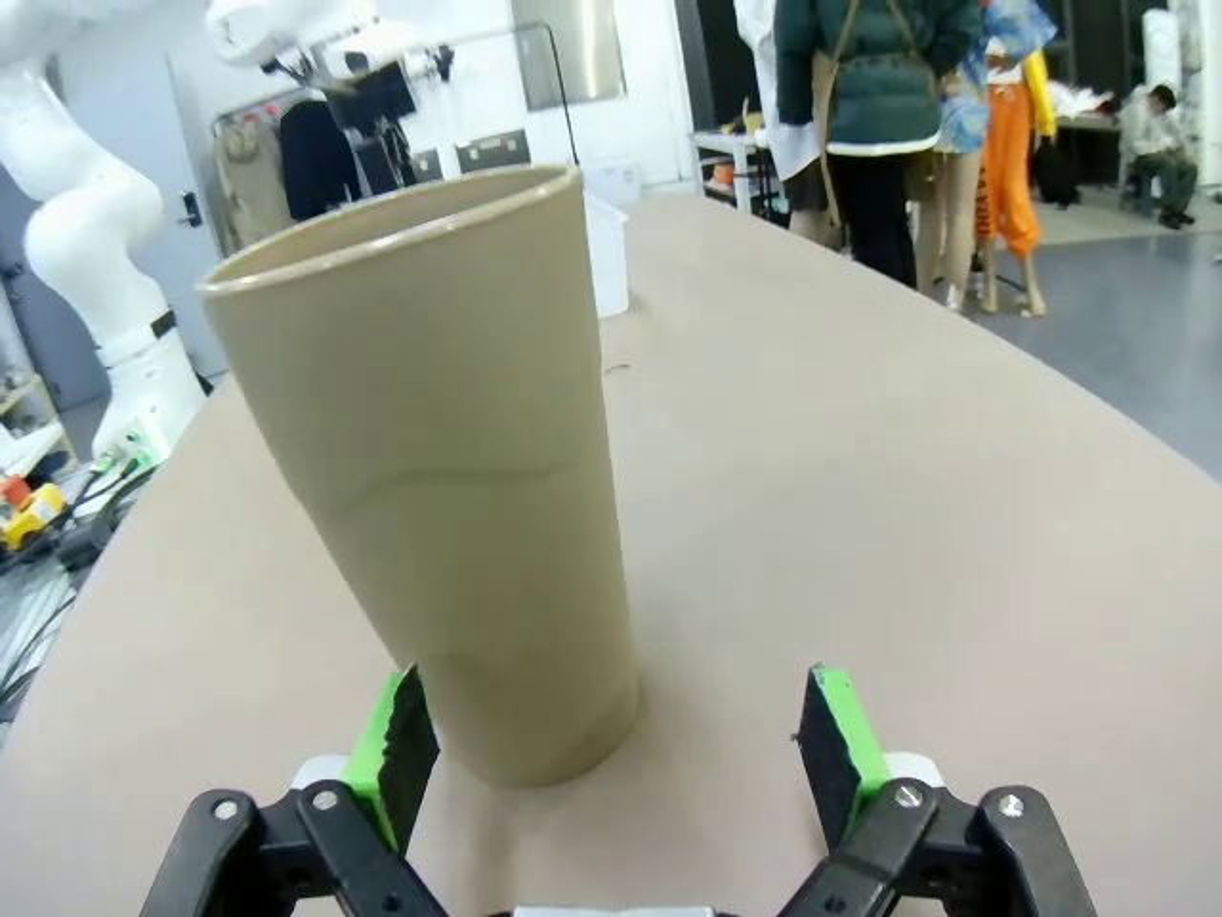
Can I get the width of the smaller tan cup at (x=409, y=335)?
2.8 inches.
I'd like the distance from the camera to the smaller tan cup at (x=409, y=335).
4.4 inches.
